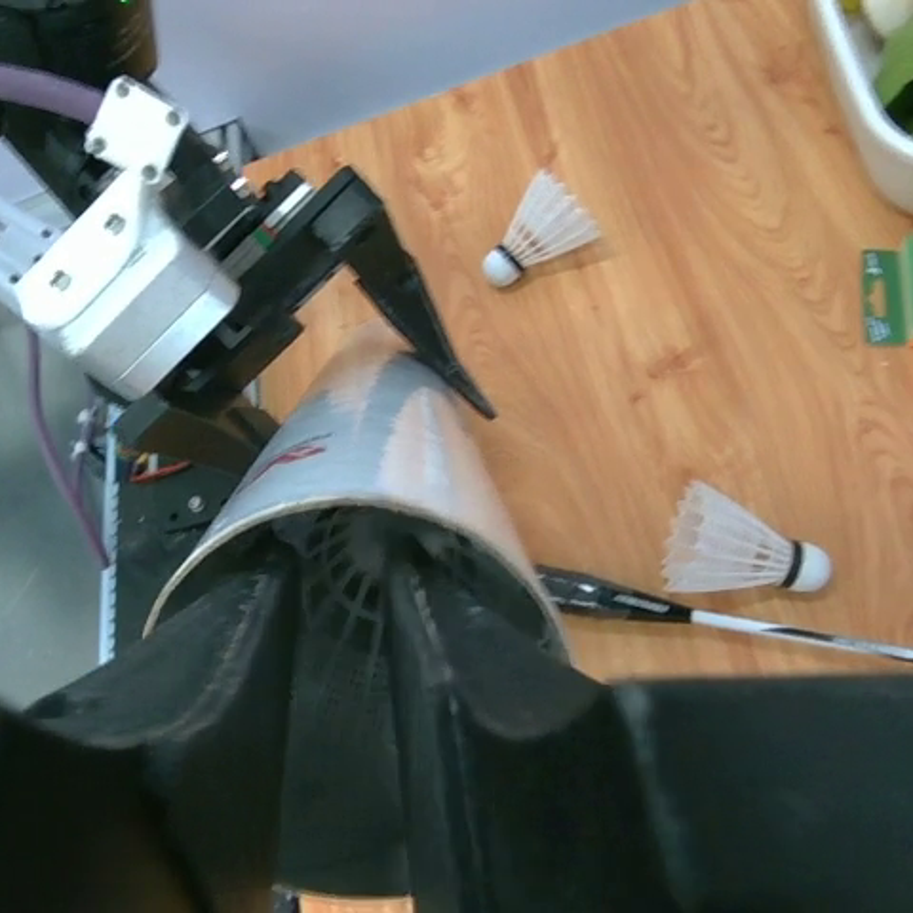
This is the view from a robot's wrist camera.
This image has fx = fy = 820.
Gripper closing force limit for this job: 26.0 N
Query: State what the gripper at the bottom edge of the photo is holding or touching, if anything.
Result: Its dark fingers are reaching into the open end of a tube and appear to be at a shuttlecock inside it.
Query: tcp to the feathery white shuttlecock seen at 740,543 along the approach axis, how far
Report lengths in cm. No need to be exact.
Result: About 15 cm
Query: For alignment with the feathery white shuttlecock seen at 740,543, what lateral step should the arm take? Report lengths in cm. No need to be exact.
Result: Right 21 cm
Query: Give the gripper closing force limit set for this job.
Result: The gripper closing force limit is 26.0 N.
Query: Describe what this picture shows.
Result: A robot gripper reaches into the open end of a tube held by another robotic arm, above a wood-grain table with white shuttlecocks and part of a racket on it.
